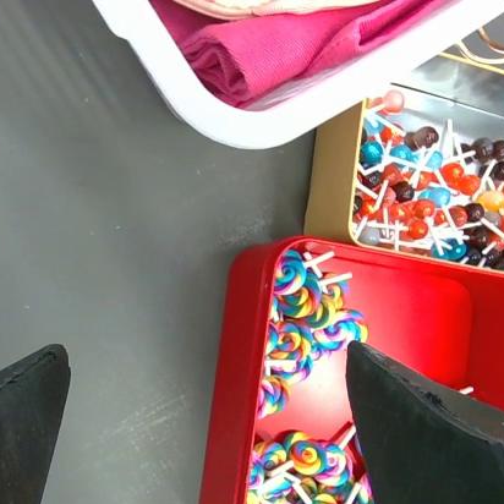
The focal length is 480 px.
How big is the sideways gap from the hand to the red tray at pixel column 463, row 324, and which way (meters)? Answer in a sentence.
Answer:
I need to move sideways to line up with the red tray at pixel column 463, row 324, and the move is 0.180 meters right.
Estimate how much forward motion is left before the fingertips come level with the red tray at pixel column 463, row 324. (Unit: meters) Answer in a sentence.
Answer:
Depth-wise, along the approach, the red tray at pixel column 463, row 324 lies in front of the fingers by 0.118 meters.
